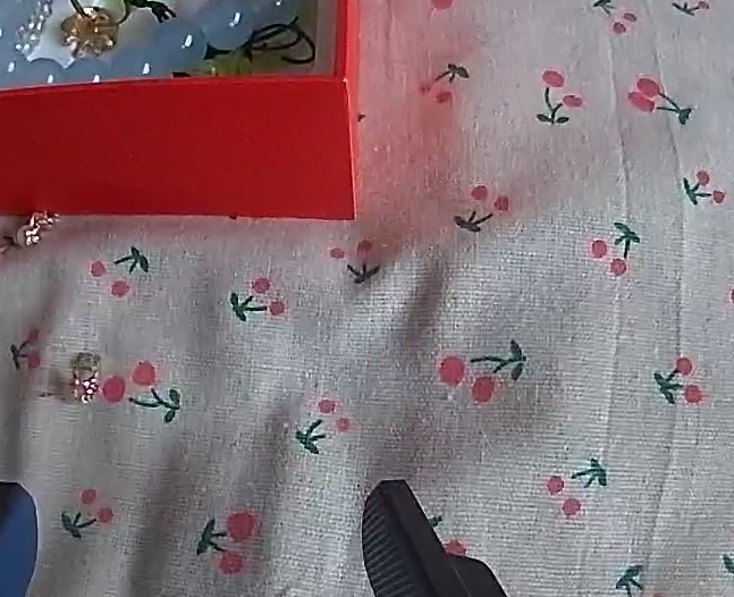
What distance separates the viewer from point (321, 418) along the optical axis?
0.15 meters

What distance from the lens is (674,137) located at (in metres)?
0.17

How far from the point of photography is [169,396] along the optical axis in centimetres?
15.4

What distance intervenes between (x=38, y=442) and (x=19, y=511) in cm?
6.1

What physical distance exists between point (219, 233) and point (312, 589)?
0.09 m

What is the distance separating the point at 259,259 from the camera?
0.16m

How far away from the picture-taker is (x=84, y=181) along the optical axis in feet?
0.51

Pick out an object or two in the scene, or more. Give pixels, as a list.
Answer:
- gold ring (93, 11)

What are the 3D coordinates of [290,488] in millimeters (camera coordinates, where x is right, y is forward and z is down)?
(-16, 146, 41)

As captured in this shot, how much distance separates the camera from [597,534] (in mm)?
140

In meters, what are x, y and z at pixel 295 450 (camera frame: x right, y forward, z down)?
(-0.015, 0.149, 0.033)

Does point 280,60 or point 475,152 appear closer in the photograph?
point 280,60

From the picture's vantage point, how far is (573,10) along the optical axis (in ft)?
0.60

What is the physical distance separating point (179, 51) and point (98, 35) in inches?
1.11

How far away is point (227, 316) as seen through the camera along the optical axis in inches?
6.26

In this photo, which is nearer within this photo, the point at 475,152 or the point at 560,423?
the point at 560,423
